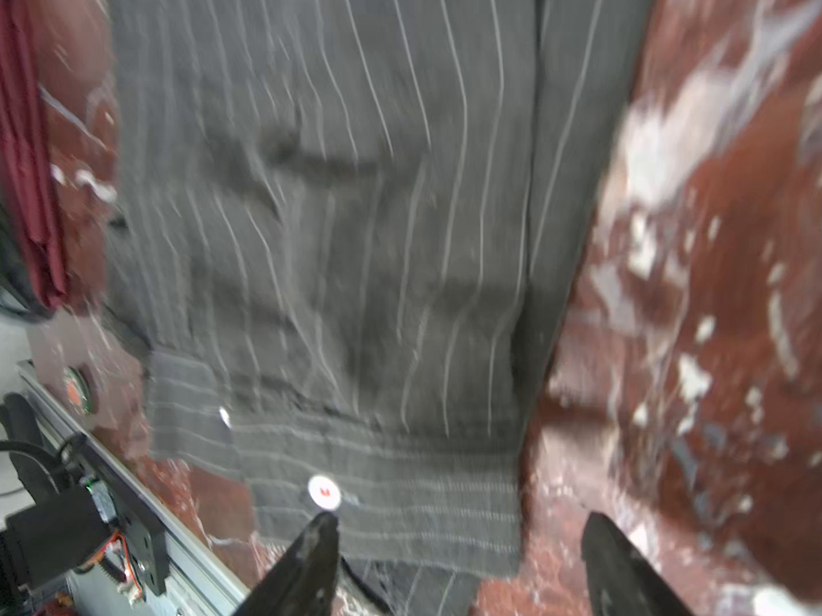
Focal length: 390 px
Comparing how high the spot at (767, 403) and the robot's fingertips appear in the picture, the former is higher.
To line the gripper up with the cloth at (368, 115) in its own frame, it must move 8.3 cm up.
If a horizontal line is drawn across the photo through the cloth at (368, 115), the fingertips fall below it.
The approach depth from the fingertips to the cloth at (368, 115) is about 6.2 cm.
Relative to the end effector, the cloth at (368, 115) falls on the left.
